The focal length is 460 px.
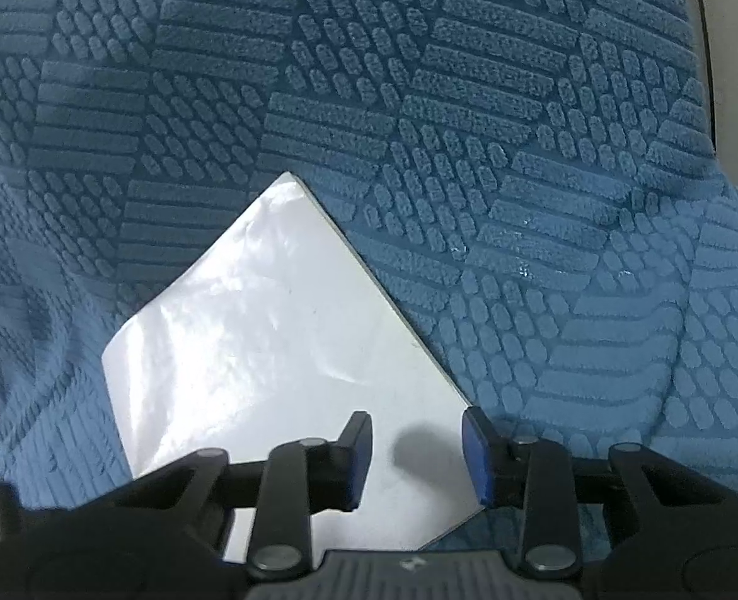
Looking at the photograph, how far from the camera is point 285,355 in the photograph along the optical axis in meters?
0.208

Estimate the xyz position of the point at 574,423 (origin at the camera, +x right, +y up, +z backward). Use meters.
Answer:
(0.069, -0.042, -0.144)

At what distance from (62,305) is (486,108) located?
0.339 metres

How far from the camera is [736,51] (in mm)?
197

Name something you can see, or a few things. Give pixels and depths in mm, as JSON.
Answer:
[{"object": "blue cover", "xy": [596, 174], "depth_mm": 187}]

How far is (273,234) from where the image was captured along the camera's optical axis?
225mm

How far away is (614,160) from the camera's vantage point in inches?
7.23

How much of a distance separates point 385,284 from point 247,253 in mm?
72

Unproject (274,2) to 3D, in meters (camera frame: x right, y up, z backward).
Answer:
(-0.041, 0.119, -0.158)

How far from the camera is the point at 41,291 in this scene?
0.313 m

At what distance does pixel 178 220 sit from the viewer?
224 mm

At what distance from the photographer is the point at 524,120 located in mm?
184

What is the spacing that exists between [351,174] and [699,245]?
16.1cm

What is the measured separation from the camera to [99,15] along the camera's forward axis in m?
0.153

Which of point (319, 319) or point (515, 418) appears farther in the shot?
point (319, 319)

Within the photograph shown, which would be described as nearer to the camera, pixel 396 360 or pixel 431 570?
pixel 431 570

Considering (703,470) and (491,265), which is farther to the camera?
(491,265)

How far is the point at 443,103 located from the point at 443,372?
0.113 m
